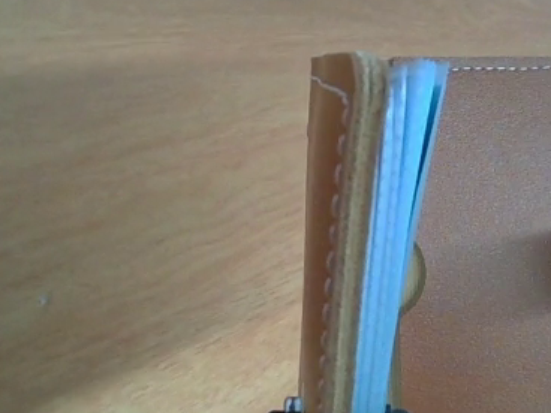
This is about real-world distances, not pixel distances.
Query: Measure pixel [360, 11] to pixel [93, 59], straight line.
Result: approx. 22 centimetres
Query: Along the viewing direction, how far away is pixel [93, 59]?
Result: approx. 29 centimetres
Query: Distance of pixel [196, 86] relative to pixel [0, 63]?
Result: approx. 9 centimetres
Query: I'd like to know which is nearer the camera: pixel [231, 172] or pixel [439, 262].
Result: pixel [439, 262]
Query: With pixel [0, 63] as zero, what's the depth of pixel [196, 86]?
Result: approx. 5 centimetres
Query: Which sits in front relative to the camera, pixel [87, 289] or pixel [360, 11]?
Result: pixel [87, 289]
